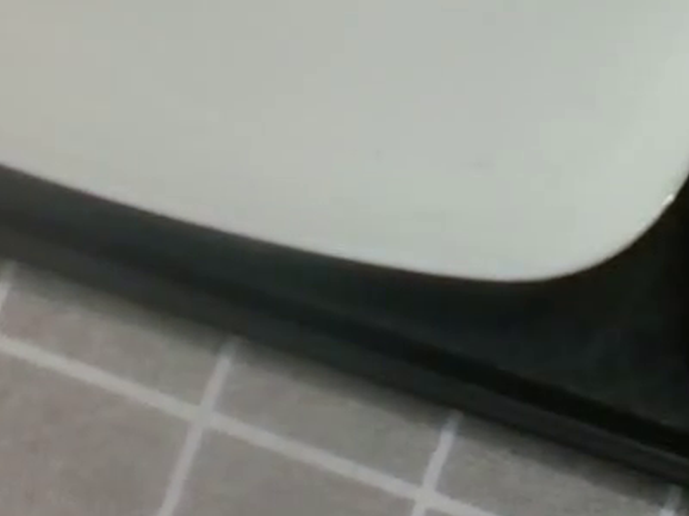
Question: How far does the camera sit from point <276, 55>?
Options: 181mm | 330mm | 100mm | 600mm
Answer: 330mm

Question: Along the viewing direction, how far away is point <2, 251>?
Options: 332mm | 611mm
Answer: 332mm

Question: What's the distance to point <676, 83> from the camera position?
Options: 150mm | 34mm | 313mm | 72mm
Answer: 313mm

